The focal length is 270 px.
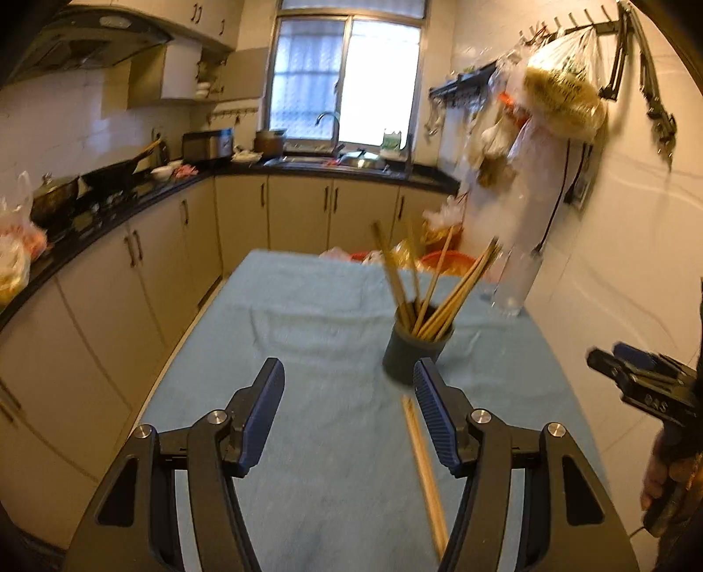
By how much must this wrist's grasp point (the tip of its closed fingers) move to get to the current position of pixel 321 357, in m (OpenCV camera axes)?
(-0.041, 0.061, 0.265)

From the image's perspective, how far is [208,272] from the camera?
1510 mm

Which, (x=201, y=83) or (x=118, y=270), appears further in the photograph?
(x=201, y=83)

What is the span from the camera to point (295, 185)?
1.38 meters

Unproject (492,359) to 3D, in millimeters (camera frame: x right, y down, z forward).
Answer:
(254, 118, 423)

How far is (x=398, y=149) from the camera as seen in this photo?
5.695 ft

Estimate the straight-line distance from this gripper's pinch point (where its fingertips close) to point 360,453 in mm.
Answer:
211

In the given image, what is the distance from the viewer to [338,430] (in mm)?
299

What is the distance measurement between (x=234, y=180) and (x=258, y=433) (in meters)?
1.58

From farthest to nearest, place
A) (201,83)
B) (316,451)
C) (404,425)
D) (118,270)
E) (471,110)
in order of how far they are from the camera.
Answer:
(201,83)
(471,110)
(118,270)
(404,425)
(316,451)

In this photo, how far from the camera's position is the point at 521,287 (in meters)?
0.51

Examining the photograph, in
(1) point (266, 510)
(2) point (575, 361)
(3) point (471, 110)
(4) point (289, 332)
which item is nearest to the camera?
(1) point (266, 510)

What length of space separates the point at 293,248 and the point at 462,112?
1.31 metres

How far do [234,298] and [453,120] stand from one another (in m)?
1.60

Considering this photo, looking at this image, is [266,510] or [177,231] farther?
[177,231]

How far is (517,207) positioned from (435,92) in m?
1.14

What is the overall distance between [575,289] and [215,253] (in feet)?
5.88

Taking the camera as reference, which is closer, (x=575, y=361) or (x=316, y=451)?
(x=316, y=451)

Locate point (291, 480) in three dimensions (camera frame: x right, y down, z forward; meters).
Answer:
(-0.062, 0.202, 0.237)

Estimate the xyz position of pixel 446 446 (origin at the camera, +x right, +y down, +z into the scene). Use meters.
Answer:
(0.031, 0.048, 0.072)

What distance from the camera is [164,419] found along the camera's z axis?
0.26 m

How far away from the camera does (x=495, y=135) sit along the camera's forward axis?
764 millimetres

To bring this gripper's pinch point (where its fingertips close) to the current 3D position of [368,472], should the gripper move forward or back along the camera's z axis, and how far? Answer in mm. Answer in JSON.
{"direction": "forward", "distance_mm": 126}

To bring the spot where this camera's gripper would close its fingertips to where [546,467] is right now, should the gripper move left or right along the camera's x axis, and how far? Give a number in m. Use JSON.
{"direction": "right", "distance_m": 0.057}

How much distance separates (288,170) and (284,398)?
1.31 meters

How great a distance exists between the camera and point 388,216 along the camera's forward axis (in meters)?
1.47

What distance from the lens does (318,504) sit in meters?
0.22
